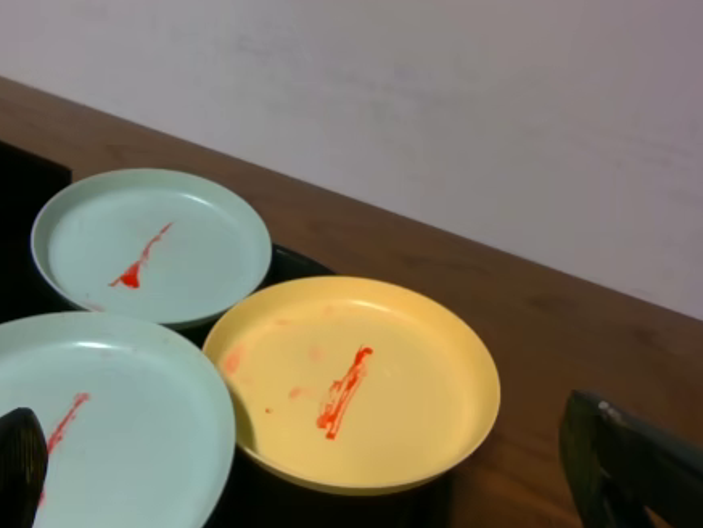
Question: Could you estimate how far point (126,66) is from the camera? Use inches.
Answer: about 27.0 in

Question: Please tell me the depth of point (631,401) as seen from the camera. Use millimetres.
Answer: about 435 mm

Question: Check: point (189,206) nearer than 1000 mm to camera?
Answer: yes

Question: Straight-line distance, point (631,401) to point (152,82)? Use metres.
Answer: about 0.654 m

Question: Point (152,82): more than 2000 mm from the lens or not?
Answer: no

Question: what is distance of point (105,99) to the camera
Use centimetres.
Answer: about 71.9 cm

